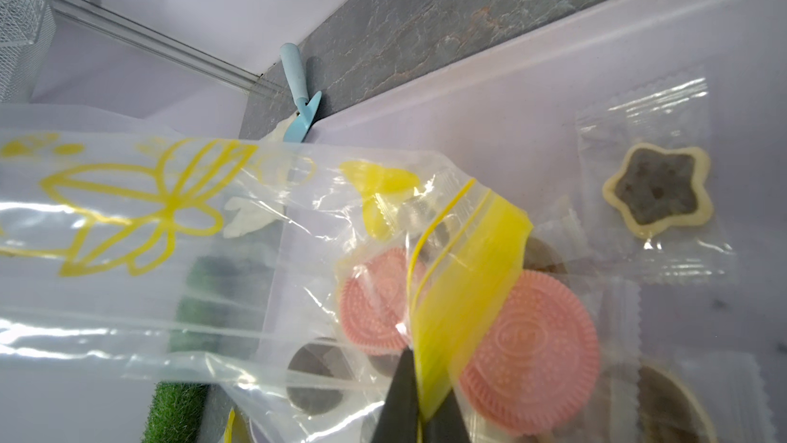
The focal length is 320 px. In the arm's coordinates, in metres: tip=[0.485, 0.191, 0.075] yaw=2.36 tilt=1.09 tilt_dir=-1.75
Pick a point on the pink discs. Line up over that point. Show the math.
Pink discs: at (531, 350)
Spot straight below the gripper: (519, 357)
Gap right in the image ~ 0.024 m
Gap up in the image ~ 0.006 m
Image right, in the arm's axes = (cos(yaw), sin(yaw)) = (cos(2.36), sin(2.36)) = (-0.710, 0.704)
Image up, in the arm's axes = (-sin(yaw), cos(yaw)) = (-0.704, -0.710)
Move = gap right * image right + gap up * image up = 0.024 * (-0.710, 0.704) + 0.006 * (-0.704, -0.710) = (-0.021, 0.013) m
Goal = tip + move = (0.485, 0.191) + (-0.021, 0.013) = (0.464, 0.204) m
Length of the move = sqrt((-0.021)**2 + 0.013**2) = 0.025 m
Lined up already (within 0.02 m)? 0.025 >= 0.02, so no
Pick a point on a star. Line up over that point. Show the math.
Star: at (657, 193)
Spot straight below the gripper: (519, 357)
Gap right in the image ~ 0.059 m
Gap up in the image ~ 0.051 m
Image right, in the arm's axes = (cos(yaw), sin(yaw)) = (cos(2.36), sin(2.36)) = (-0.710, 0.704)
Image up, in the arm's axes = (-sin(yaw), cos(yaw)) = (-0.704, -0.710)
Move = gap right * image right + gap up * image up = 0.059 * (-0.710, 0.704) + 0.051 * (-0.704, -0.710) = (-0.078, 0.005) m
Goal = tip + move = (0.485, 0.191) + (-0.078, 0.005) = (0.407, 0.196) m
Length of the move = sqrt((-0.078)**2 + 0.005**2) = 0.078 m
Lined up already (within 0.02 m)? 0.078 >= 0.02, so no
